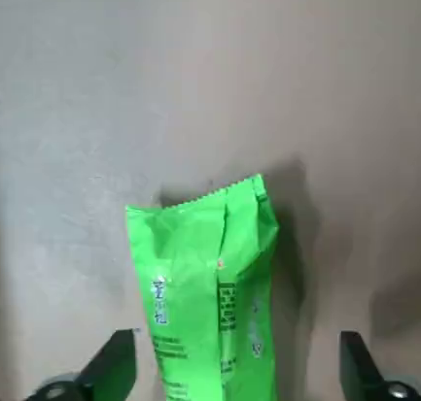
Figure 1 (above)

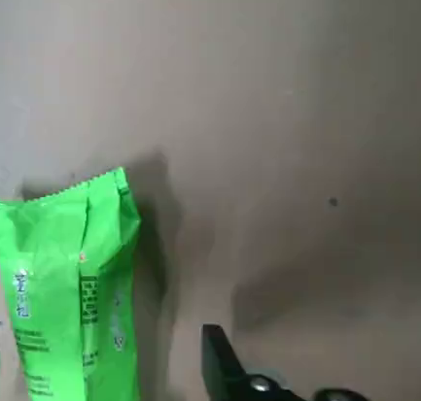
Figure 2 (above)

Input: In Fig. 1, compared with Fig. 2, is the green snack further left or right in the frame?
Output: right
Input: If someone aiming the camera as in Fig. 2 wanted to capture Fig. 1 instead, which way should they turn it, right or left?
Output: left
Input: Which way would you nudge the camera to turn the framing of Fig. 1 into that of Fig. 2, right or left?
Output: right
